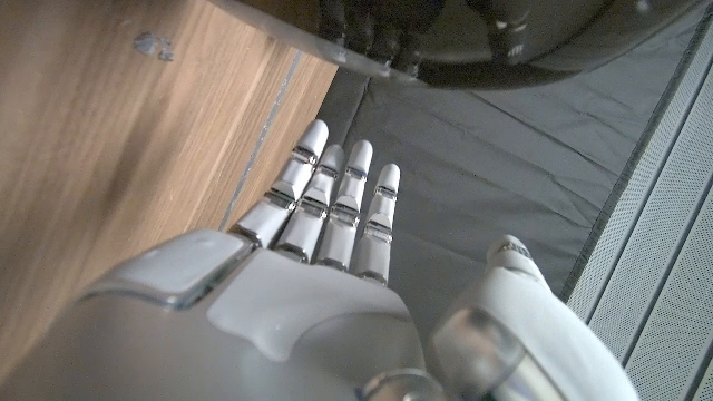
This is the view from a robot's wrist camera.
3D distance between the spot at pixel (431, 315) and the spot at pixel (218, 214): 61.1 centimeters.
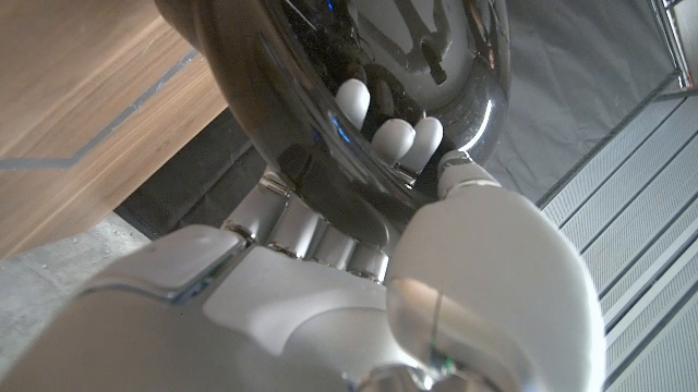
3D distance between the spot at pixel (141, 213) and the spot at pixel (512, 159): 109.7 centimeters.
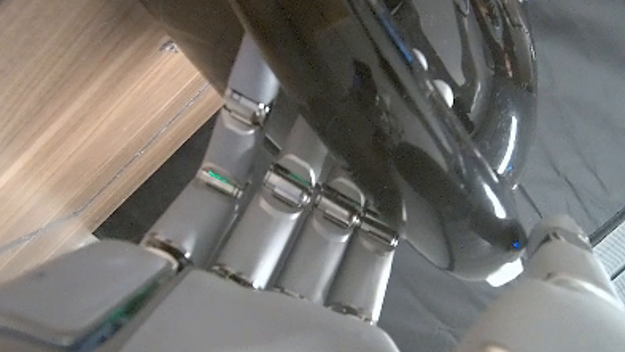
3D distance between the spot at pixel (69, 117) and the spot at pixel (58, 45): 8.3 centimeters.
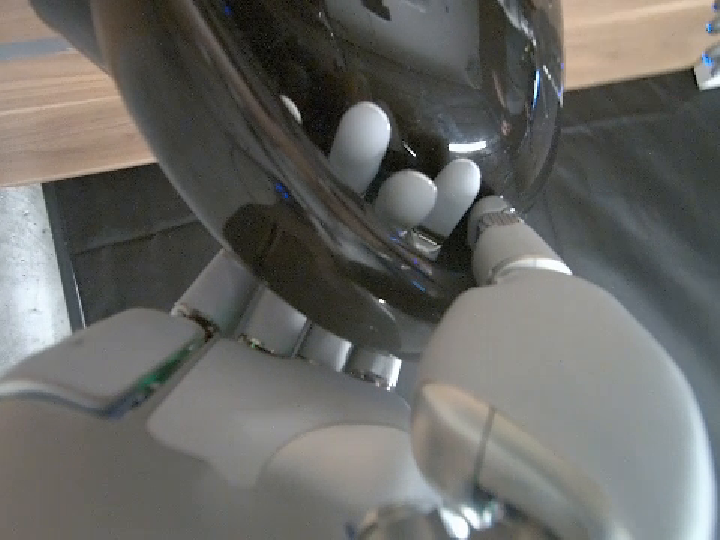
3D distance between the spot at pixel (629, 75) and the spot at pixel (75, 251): 109.0 centimeters.
